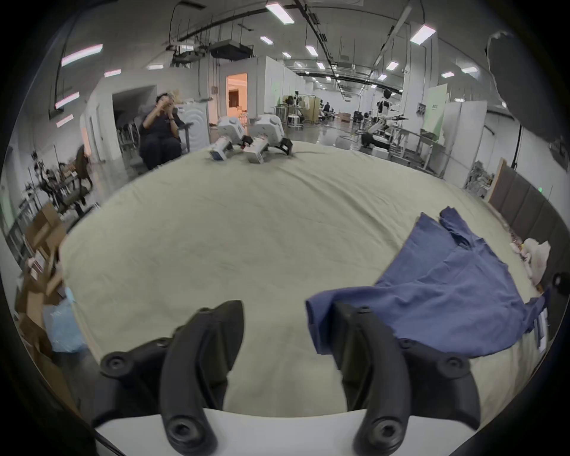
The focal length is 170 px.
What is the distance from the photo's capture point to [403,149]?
2848 millimetres

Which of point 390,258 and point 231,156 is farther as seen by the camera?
point 231,156

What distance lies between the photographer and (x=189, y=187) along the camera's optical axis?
47.6 centimetres

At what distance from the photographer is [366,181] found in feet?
1.885

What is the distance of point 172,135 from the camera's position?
3.711 ft

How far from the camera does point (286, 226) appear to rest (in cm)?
34.5

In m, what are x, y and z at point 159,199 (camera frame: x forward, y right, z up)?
(0.419, -0.388, 0.089)

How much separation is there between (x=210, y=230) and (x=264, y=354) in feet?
0.834

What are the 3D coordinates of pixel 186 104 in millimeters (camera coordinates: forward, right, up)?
(1570, -1313, 1648)

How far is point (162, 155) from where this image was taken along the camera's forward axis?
1.020 m

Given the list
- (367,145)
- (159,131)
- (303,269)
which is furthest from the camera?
(367,145)

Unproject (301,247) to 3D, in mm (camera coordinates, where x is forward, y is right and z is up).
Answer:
(302, 29, -34)

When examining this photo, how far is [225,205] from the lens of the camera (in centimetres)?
39.6

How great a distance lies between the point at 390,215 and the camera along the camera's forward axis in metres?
0.406

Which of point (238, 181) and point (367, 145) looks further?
point (367, 145)

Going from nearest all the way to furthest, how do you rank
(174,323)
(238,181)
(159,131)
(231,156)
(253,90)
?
(174,323) < (238,181) < (231,156) < (159,131) < (253,90)

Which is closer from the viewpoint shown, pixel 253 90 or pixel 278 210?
pixel 278 210

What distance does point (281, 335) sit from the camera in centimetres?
18.2

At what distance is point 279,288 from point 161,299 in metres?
0.189

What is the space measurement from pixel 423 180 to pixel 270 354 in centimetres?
105.3

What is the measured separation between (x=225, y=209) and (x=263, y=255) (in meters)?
0.174

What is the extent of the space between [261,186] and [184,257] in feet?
0.995

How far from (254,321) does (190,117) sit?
99.43 inches
